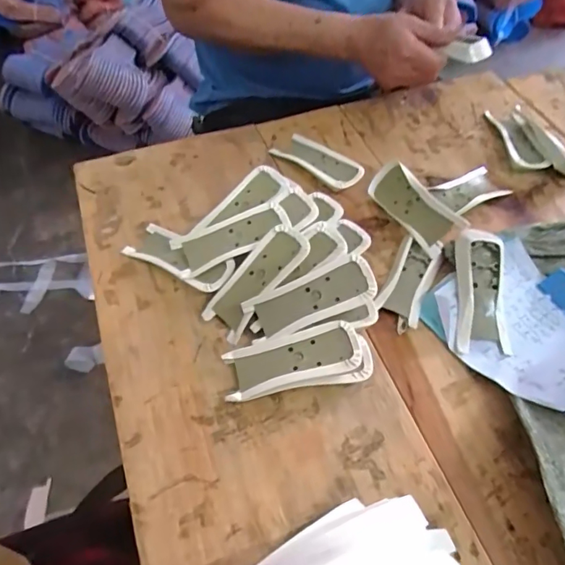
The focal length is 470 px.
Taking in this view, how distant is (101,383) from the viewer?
1.180 metres

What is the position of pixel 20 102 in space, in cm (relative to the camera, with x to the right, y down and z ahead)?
(-88.7, -61.1, 159.0)

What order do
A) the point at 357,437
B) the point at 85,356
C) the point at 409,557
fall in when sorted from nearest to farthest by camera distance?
the point at 409,557 < the point at 357,437 < the point at 85,356

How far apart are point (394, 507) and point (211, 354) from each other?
7.72 inches

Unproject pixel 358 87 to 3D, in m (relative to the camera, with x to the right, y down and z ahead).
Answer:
(0.132, -0.340, 0.818)

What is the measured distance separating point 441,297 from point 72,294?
1115mm

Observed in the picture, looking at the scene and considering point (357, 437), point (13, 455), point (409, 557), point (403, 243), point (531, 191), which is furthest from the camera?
point (13, 455)

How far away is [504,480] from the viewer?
1.216 ft

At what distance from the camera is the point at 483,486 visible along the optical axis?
0.368 metres

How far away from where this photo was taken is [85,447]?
1.117 metres

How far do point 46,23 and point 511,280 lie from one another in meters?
2.190

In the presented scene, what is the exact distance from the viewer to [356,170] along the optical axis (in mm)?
551

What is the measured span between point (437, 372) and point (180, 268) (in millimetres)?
265

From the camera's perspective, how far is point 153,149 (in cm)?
58.3

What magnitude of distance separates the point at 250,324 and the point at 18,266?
1175 mm

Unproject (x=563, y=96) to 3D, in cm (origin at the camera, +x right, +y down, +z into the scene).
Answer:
(40.5, -26.7, 67.5)

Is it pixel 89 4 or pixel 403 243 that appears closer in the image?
pixel 403 243

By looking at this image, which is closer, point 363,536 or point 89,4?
point 363,536

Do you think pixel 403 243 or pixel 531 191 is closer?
pixel 403 243

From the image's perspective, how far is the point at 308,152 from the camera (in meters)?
0.586

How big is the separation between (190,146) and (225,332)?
0.276 metres

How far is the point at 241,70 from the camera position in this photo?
0.815 meters

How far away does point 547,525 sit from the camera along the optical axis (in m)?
0.351
